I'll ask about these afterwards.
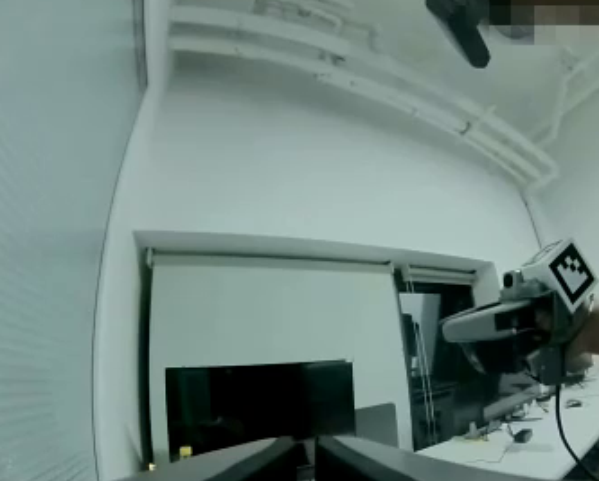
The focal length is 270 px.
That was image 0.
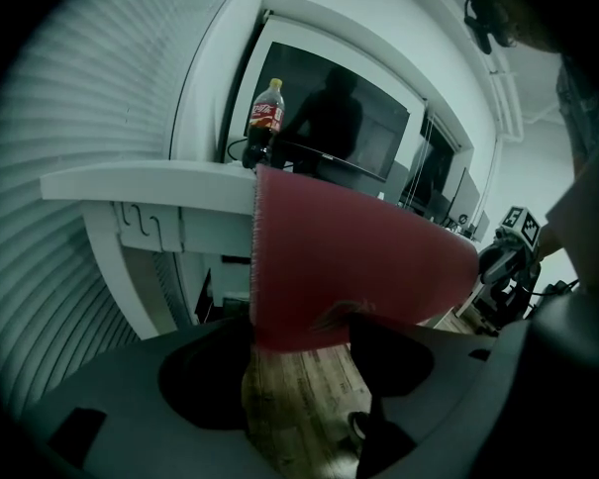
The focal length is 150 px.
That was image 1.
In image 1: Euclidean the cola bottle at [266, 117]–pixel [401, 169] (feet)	2.6
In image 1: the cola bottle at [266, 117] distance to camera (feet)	1.0
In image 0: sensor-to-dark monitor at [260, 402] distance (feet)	2.4
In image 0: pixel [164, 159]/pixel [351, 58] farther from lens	pixel [351, 58]
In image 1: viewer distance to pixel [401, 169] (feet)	2.4
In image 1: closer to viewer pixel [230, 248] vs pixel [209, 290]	pixel [230, 248]
